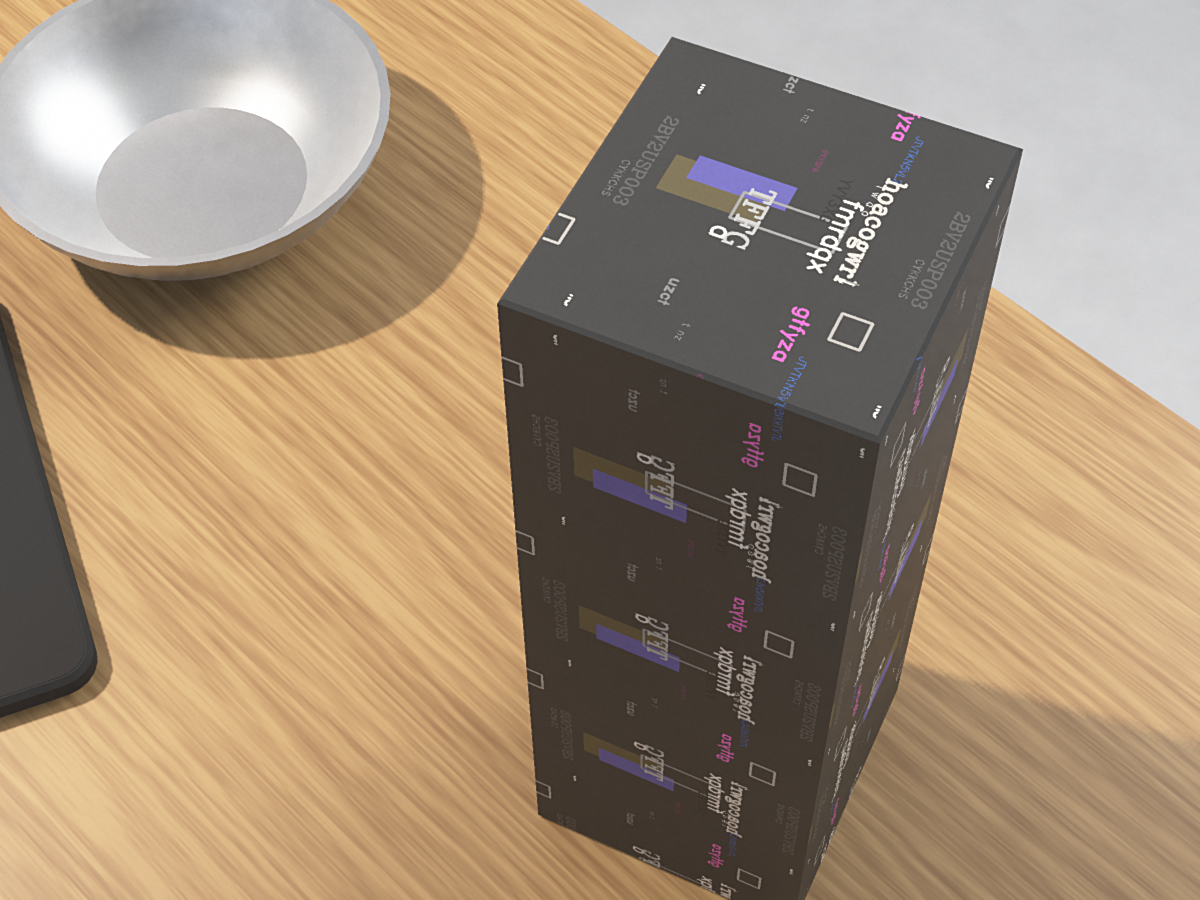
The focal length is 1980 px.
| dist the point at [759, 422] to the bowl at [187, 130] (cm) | 36.1 |
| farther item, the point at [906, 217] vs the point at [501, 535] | point at [501, 535] |
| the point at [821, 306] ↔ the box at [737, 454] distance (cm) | 2.9 |
